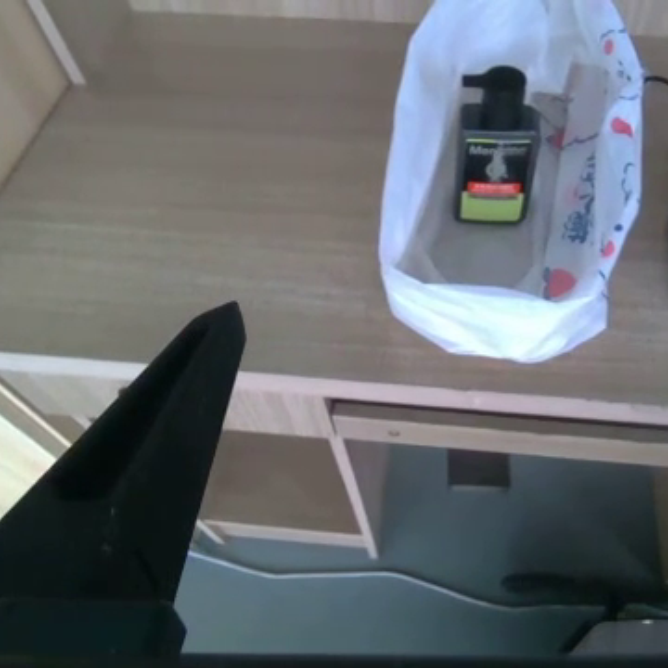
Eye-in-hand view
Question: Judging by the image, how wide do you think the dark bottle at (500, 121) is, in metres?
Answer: 0.058 m

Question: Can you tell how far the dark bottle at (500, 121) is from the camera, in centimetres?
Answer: 43.8 cm

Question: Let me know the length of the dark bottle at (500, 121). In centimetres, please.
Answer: 12.6 cm

